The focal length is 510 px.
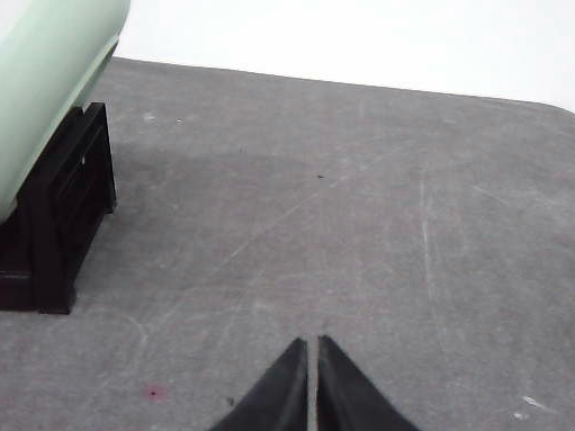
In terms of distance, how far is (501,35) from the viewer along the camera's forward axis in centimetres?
66.2

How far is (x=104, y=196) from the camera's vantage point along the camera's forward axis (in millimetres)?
366

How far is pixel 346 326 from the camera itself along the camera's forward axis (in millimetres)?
299

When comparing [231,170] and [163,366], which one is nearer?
[163,366]

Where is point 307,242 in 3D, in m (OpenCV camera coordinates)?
(0.015, 0.020, 0.369)

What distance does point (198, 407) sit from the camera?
0.799 feet

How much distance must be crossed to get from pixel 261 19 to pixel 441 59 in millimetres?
243

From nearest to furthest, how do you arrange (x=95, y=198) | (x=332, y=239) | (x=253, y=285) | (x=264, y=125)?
(x=253, y=285), (x=95, y=198), (x=332, y=239), (x=264, y=125)

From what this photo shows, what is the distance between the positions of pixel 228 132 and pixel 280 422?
0.458 meters

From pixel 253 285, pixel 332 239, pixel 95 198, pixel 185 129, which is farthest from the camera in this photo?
pixel 185 129

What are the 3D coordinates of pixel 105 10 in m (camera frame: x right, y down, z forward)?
(-0.083, -0.093, 0.241)

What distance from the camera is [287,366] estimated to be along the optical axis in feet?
0.357

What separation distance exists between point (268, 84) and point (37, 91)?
1.580 feet

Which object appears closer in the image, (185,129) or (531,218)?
(531,218)

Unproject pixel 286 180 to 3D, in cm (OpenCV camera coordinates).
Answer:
(-0.1, -3.1, 44.7)

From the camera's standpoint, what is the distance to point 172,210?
1.272ft

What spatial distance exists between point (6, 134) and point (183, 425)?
14.6cm

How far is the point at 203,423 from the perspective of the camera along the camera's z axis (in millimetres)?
236

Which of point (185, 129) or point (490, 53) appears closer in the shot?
point (185, 129)

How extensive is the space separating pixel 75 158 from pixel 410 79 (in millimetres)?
519

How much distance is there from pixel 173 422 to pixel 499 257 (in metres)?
0.263

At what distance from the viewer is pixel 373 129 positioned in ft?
1.884

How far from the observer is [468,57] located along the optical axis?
678 mm
